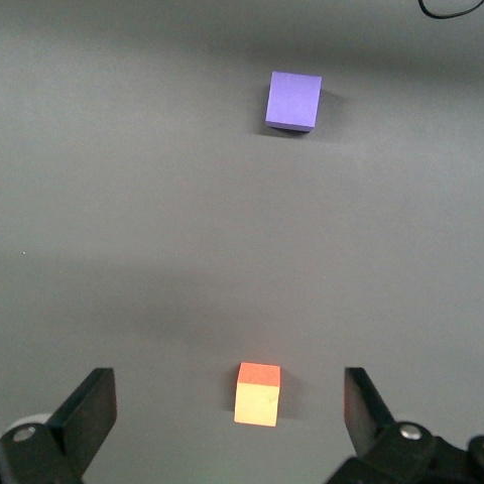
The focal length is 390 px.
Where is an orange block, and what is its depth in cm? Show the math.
Location: (257, 395)
Endpoints: (254, 425), (260, 364)
Apparent span = √((260 − 254)² + (425 − 364)²) = 61 px
Real span ≈ 8.6 cm
Depth = focal length × real span / apparent span = 390 × 8.6 / 61 = 55.0 cm
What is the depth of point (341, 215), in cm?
55.8
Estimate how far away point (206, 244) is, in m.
0.581
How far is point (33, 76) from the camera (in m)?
0.561
